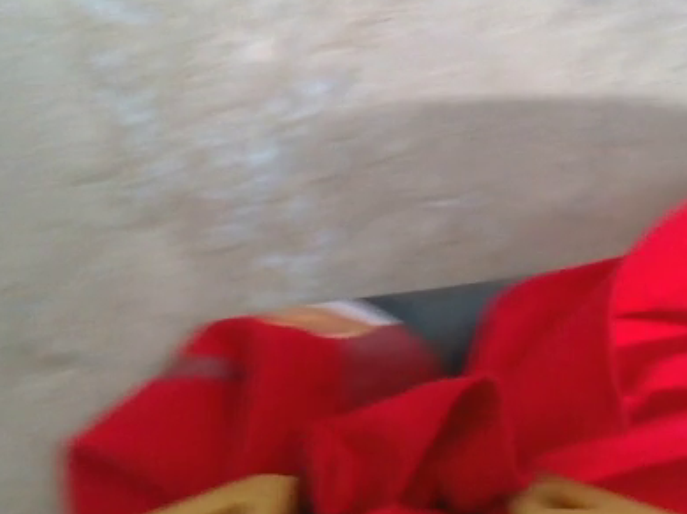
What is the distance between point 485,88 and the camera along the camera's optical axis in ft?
0.437

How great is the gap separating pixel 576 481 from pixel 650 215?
80mm

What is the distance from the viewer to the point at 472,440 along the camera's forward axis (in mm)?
81

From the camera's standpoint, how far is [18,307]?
0.095m

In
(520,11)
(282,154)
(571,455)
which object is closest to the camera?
(571,455)

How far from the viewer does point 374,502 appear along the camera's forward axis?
8.0 cm

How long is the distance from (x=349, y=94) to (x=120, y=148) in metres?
0.040

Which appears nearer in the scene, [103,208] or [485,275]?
[103,208]

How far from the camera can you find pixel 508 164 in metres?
0.133

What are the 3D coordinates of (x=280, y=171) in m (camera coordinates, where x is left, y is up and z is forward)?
(0.010, 0.014, 0.113)

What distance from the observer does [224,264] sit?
0.353 feet

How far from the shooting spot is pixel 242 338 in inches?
3.95

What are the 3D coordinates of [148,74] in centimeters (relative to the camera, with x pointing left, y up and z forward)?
(2.9, 2.8, 10.6)

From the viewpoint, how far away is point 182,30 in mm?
109

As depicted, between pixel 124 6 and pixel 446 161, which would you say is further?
pixel 446 161

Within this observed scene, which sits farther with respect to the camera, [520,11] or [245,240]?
[520,11]

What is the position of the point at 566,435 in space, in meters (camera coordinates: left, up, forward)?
(-0.030, -0.024, 0.091)

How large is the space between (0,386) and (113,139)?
0.123ft

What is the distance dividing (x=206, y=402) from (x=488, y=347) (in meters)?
0.041

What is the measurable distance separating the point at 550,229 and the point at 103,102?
8.6 centimetres

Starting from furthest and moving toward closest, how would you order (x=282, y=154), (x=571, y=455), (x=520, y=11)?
(x=520, y=11) > (x=282, y=154) > (x=571, y=455)

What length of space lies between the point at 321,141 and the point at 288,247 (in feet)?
0.063

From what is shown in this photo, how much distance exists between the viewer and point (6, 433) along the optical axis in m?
0.093
